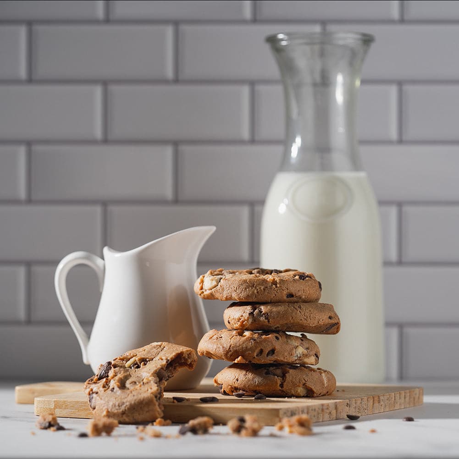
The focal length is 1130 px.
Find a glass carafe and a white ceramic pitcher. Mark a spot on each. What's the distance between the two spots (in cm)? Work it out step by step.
Glass carafe: at (329, 197), depth ≈ 77.6 cm
White ceramic pitcher: at (143, 301), depth ≈ 72.8 cm
Difference across the image ≈ 14.1 cm
Depth difference = 77.6 - 72.8 = 4.8 cm
Total distance = √(difference across the image² + depth difference²) = √(14.1² + 4.8²) = 14.9 cm
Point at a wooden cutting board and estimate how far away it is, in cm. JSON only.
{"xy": [252, 406], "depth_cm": 62.7}
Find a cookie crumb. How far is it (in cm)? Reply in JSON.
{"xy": [296, 425], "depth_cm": 60.0}
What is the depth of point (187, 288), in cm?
74.3
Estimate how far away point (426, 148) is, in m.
0.878
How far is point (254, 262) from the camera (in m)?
0.875
